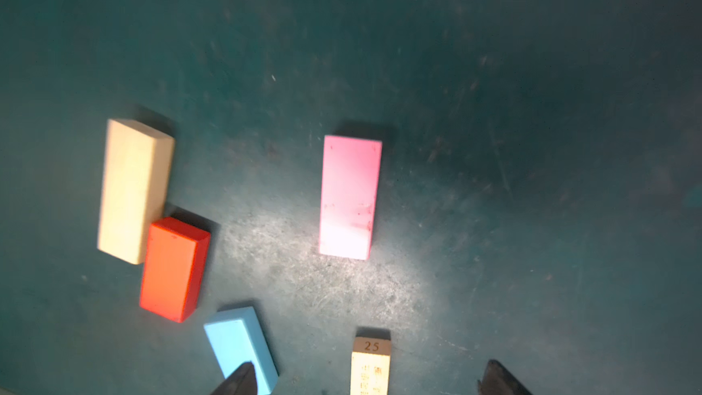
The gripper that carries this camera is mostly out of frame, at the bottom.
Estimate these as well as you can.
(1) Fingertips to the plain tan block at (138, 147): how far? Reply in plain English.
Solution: Measured from the fingertips, the plain tan block at (138, 147) is 15.9 cm away.
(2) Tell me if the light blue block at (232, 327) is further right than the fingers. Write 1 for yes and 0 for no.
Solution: 0
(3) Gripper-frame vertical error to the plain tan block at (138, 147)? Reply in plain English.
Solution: The gripper's vertical error to the plain tan block at (138, 147), expressed in its own frame, is 5.8 cm up.
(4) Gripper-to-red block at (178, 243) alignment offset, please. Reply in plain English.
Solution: Before approaching the red block at (178, 243), the arm must first move 11.0 cm to the left and 0.7 cm up.
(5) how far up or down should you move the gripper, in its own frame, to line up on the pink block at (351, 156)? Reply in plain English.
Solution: The up/down offset of the pink block at (351, 156) from the tool axis, in the gripper's own frame, is 5.6 cm up.
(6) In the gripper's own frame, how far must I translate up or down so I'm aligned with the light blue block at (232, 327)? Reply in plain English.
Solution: The gripper's vertical error to the light blue block at (232, 327), expressed in its own frame, is 4.6 cm down.
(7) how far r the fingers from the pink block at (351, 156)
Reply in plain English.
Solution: The distance from the fingertips to the pink block at (351, 156) is 9.4 cm.
